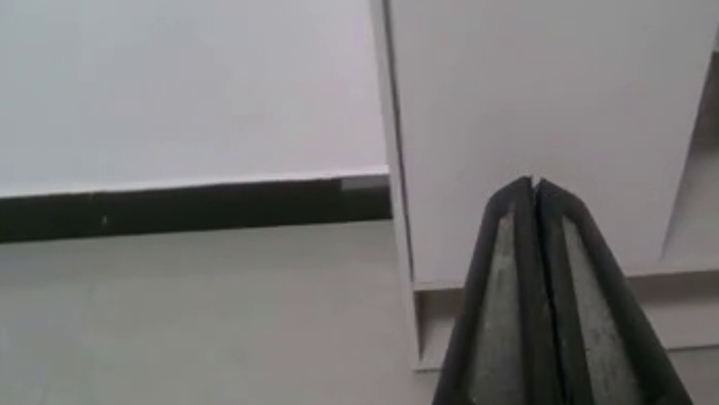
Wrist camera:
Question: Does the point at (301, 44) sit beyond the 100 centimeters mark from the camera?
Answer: No.

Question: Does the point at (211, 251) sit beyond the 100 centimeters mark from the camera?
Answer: No.

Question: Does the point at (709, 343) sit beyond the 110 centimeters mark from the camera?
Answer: No.

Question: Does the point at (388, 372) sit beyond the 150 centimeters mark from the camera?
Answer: No.

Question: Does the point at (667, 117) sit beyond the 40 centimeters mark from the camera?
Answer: Yes.

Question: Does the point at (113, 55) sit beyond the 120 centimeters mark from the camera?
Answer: No.

